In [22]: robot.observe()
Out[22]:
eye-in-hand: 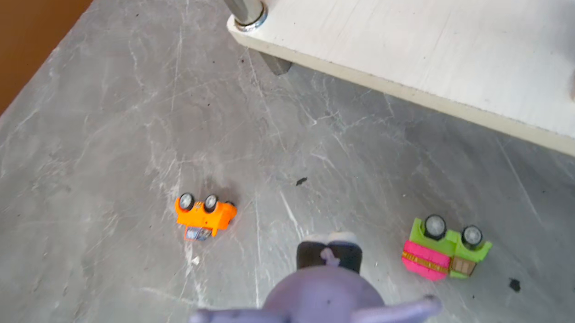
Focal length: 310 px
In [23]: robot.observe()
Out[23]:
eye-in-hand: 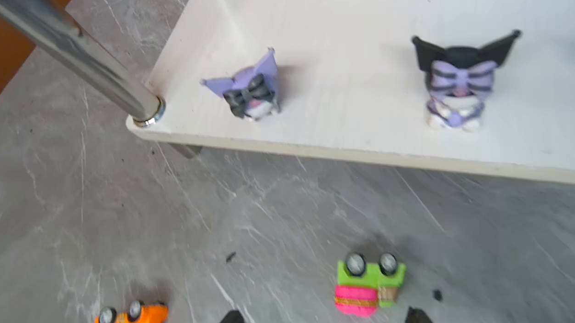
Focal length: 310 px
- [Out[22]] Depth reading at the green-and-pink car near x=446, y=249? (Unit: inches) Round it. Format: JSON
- {"value_in": 8}
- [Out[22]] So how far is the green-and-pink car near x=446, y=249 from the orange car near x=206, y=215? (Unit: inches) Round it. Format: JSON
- {"value_in": 7}
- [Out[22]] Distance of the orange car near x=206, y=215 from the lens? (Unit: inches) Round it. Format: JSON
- {"value_in": 10}
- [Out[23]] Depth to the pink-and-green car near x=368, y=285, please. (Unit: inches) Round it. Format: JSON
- {"value_in": 8}
